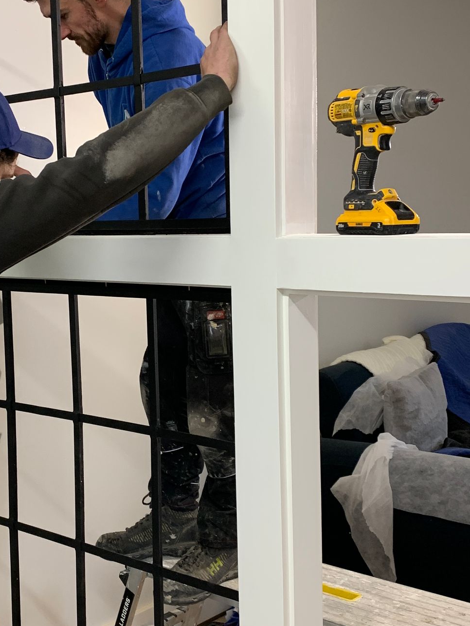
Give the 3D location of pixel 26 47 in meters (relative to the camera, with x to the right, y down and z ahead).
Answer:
(-0.63, -0.80, 2.79)

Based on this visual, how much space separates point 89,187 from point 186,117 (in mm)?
197

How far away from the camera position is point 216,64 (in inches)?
63.3

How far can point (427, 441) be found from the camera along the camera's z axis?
4.16 metres

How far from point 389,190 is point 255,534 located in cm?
65

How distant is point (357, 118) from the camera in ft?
5.26

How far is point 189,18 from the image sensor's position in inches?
135

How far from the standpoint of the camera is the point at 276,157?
1598 mm

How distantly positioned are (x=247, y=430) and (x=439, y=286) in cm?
45

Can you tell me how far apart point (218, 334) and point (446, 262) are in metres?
0.58

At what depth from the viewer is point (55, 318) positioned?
2.67 meters

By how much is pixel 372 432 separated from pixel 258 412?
242 centimetres

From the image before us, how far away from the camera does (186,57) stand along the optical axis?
72.7 inches

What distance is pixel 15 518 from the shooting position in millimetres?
2226

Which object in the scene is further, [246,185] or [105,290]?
[105,290]

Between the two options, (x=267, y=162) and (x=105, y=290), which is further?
(x=105, y=290)

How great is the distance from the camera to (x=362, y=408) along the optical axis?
4.00 meters

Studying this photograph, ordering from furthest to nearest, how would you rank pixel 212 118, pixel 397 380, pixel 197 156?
pixel 397 380 → pixel 197 156 → pixel 212 118

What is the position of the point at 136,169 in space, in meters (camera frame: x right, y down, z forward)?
(-0.15, -0.22, 1.44)

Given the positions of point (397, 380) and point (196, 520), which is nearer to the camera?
point (196, 520)

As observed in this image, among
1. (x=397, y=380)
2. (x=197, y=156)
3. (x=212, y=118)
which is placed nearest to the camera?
(x=212, y=118)

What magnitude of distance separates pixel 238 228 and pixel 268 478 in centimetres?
44

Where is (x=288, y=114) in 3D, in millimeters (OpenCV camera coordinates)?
(90, -336, 1608)
